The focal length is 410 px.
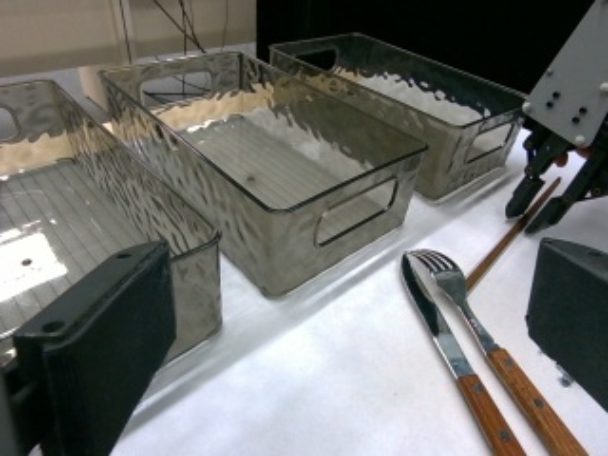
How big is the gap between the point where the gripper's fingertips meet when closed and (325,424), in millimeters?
142

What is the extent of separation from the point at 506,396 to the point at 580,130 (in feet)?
0.646

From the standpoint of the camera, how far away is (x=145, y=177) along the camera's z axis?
26.6 cm

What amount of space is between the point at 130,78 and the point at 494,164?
37.9cm

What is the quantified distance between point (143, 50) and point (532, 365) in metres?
1.584

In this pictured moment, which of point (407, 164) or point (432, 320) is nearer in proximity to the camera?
point (432, 320)

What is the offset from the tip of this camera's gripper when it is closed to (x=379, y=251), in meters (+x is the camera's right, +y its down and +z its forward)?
(0.047, 0.011, 0.217)

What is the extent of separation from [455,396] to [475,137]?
230 millimetres

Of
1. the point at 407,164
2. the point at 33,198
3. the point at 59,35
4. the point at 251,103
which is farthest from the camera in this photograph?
the point at 59,35

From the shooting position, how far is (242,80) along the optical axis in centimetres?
47.0

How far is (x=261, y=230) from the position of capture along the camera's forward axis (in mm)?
250

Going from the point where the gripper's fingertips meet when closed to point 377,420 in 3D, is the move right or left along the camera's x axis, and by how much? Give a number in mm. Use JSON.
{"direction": "right", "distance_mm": 26}

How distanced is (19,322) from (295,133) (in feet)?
0.946

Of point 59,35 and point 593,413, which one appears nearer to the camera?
point 593,413

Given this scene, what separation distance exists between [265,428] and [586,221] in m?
0.358

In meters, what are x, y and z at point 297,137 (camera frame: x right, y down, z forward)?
(-0.007, -0.095, 0.434)

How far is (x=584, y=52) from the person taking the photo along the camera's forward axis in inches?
10.75

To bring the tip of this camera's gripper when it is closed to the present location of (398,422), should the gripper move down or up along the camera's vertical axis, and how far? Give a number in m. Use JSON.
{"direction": "down", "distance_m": 0.098}

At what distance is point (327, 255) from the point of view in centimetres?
29.4

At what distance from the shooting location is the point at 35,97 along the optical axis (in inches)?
13.74

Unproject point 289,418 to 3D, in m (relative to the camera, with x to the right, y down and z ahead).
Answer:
(-0.007, 0.101, 0.219)

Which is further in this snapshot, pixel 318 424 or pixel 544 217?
pixel 544 217

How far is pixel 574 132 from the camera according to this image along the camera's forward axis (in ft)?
0.968

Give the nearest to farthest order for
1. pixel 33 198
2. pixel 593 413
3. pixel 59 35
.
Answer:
pixel 593 413 < pixel 33 198 < pixel 59 35

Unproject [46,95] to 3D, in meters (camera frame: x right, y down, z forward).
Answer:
(-0.217, -0.111, 0.353)

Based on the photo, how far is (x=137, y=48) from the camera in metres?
1.458

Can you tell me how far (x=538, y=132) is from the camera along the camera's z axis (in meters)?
0.339
